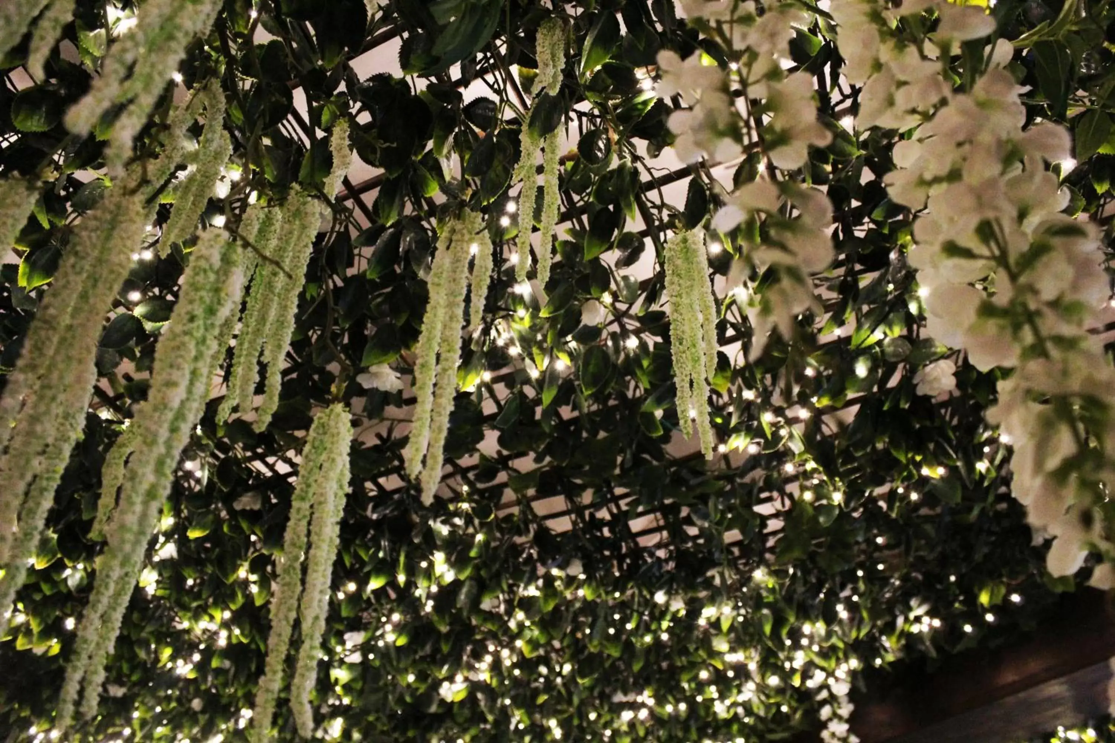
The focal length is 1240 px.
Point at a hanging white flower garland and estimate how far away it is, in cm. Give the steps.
Pixel: (153, 457)
Opposite edges: (64, 729), (224, 234)
Apparent size = √((224 - 64)² + (729 - 234)²) = 520 px
Actual size ≈ 45.0 cm
Depth = focal length × actual size / apparent size = 1240 × 45.0 / 520 = 107.3 cm
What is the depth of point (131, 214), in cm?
117.4
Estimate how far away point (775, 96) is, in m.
1.096
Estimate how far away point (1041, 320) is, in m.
0.965
